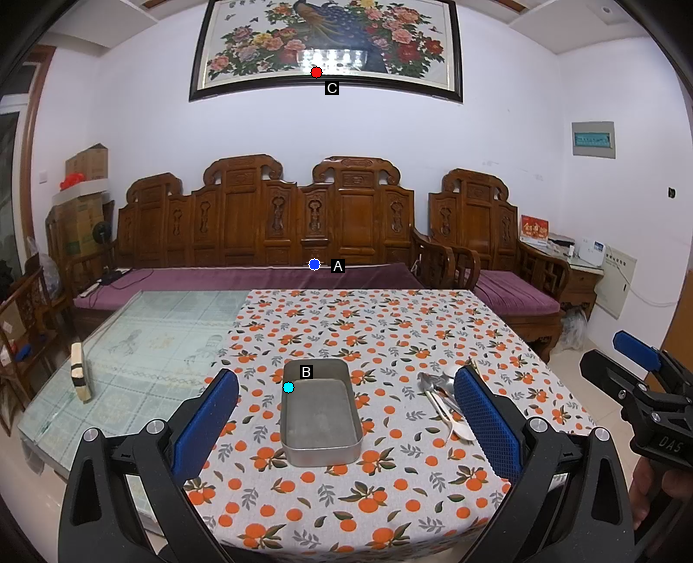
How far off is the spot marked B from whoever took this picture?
~50.0 centimetres
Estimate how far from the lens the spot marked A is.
~155.7 centimetres
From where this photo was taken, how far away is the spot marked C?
~121.7 centimetres
